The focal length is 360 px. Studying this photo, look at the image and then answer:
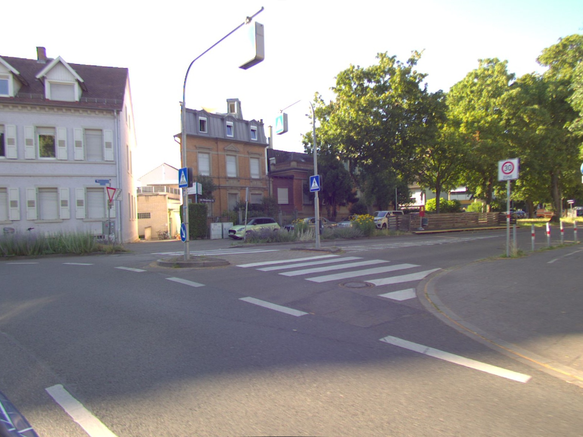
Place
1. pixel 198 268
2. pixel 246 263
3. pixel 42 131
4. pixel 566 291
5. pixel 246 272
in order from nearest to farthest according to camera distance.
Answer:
pixel 566 291
pixel 246 272
pixel 198 268
pixel 246 263
pixel 42 131

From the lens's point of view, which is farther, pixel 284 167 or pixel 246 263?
pixel 284 167

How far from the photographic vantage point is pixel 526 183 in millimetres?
38877

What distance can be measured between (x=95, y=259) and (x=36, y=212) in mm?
10950

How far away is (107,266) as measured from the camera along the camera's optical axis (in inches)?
438

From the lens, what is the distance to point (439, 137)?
23094 mm

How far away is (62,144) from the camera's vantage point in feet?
71.9

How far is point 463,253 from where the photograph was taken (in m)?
13.5

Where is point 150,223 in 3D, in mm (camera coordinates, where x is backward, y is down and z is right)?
(-46816, 600, -18343)

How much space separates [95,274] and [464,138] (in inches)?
1015

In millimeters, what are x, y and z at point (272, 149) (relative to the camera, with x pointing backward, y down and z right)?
(-40855, -7499, -2167)

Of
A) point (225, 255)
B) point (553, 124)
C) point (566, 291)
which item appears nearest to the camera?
point (566, 291)

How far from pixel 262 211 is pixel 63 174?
48.2ft

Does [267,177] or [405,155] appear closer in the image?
[405,155]

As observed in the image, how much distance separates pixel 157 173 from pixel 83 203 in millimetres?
59063

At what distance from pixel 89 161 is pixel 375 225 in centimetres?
1832

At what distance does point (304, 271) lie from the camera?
9473 millimetres

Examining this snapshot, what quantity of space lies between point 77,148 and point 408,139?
1997 cm

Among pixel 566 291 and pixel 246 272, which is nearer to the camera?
pixel 566 291

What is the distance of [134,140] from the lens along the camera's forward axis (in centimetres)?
3355

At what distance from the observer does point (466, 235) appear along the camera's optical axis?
73.4 feet

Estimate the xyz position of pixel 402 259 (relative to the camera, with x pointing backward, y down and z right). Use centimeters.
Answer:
(-1172, 128, 356)

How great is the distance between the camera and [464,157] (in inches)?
1009
